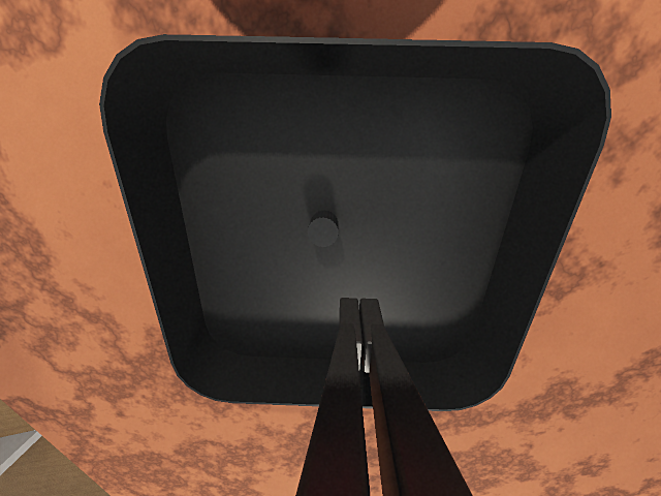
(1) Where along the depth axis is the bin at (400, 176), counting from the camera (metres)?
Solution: Around 0.195 metres
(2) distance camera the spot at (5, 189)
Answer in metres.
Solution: Around 0.209 metres
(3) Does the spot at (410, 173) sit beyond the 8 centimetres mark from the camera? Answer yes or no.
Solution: Yes
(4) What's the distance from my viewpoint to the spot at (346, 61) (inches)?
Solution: Around 5.7 inches
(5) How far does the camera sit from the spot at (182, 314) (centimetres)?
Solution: Around 21.5 centimetres
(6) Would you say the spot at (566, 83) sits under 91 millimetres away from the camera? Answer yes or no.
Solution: No
